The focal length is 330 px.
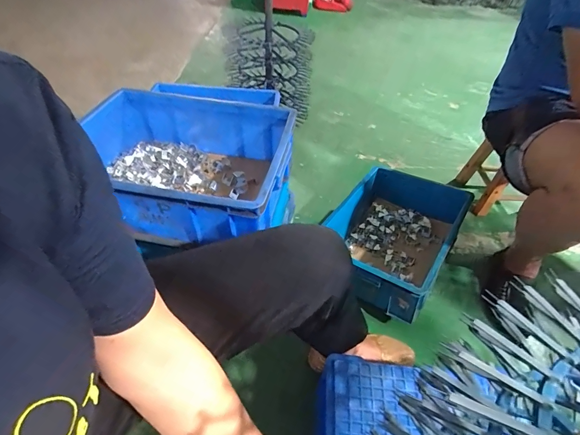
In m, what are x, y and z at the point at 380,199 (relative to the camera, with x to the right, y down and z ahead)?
(0.297, -0.058, 1.079)

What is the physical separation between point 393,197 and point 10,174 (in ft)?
3.232

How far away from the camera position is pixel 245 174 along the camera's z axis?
0.758 m

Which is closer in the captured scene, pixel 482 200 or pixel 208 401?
pixel 208 401

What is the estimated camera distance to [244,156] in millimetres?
808

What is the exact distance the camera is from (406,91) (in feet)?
6.118

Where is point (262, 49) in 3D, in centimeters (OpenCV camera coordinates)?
(-10.1, -60.9, 120.0)

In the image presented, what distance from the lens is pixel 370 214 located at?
1069 mm

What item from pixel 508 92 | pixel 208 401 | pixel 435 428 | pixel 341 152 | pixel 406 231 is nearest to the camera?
pixel 208 401

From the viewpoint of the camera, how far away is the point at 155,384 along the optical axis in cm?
32.4

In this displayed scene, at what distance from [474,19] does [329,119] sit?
4.713 feet

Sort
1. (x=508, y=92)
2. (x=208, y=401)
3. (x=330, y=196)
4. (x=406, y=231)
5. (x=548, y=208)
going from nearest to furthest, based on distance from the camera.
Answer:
1. (x=208, y=401)
2. (x=548, y=208)
3. (x=508, y=92)
4. (x=406, y=231)
5. (x=330, y=196)

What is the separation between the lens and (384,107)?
1.686 metres

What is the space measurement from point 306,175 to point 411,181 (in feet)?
1.315

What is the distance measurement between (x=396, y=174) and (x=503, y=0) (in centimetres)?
198.5

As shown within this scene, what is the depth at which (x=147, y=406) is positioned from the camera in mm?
331

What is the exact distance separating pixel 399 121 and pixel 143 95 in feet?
3.840

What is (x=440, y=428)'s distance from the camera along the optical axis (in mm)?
512

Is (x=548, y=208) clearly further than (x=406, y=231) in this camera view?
No

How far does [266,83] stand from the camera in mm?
1274

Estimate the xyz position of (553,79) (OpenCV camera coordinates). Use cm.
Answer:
(50.3, -26.3, 63.0)

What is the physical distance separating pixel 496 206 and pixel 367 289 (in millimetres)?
589

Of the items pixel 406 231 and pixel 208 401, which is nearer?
pixel 208 401
